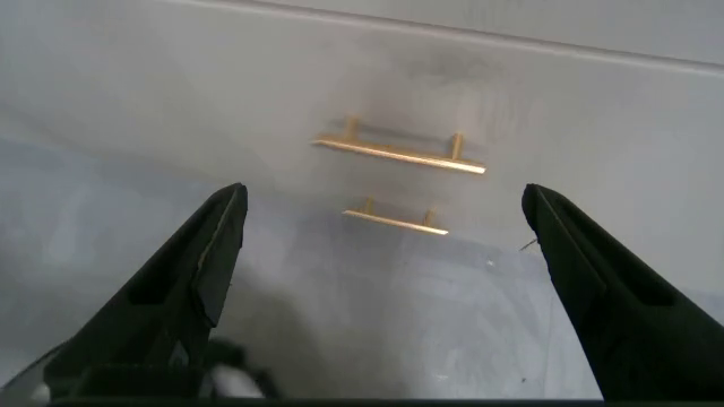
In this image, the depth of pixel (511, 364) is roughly sixty-three centimetres.
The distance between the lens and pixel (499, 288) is sixty-three centimetres.
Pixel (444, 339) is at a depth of sixty-four centimetres.
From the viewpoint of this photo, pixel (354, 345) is sixty-six centimetres away.
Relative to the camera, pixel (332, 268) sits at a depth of sixty-eight centimetres.
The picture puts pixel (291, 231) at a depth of seventy centimetres.
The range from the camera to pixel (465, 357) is sixty-four centimetres.
